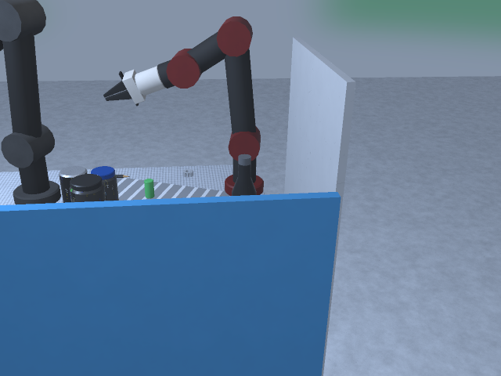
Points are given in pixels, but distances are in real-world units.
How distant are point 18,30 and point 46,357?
77.1cm

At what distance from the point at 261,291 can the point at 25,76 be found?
85.3cm

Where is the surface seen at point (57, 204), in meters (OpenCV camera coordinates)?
(-0.297, 0.026, 0.792)

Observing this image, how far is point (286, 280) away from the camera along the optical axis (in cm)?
89.5

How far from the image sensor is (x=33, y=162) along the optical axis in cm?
139.4

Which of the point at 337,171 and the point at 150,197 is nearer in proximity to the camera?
the point at 337,171

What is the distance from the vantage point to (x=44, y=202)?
144.2cm

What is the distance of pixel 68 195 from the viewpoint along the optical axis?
1.41m

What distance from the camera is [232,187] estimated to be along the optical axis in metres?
1.52

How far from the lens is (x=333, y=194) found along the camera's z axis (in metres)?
0.84

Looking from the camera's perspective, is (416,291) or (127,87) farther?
(416,291)

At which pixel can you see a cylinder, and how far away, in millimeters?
[149, 188], 1499 millimeters

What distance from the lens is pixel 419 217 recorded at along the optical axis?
2967mm

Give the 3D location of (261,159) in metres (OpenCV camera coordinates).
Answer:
(0.076, -0.205, 3.701)

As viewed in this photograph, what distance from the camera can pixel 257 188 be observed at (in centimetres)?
152.3

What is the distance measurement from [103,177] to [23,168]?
0.23 metres

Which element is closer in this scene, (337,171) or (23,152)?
(337,171)

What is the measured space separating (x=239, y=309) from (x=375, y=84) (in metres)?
5.22
